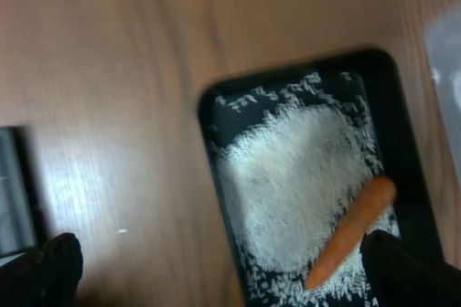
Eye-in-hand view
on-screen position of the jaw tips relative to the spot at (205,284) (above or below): Above.
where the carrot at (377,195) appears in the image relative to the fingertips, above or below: Above.
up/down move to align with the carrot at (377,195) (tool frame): Down by 0.09 m.
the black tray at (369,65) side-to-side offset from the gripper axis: Right by 0.14 m.
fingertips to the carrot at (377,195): 0.23 m.
